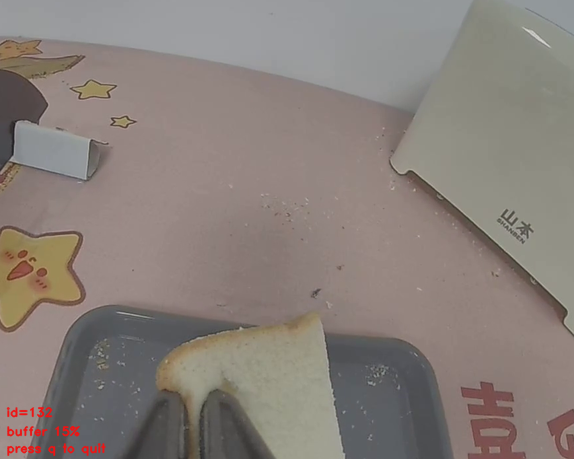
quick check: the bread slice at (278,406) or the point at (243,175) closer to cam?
bread slice at (278,406)
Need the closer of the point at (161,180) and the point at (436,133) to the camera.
point at (161,180)
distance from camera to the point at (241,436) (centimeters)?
7.1
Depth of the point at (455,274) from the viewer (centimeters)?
23.1
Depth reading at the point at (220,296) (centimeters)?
16.1
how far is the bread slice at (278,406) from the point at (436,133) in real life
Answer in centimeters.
24.4
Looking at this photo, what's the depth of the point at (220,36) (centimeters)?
35.6
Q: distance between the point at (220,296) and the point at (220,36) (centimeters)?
32.2
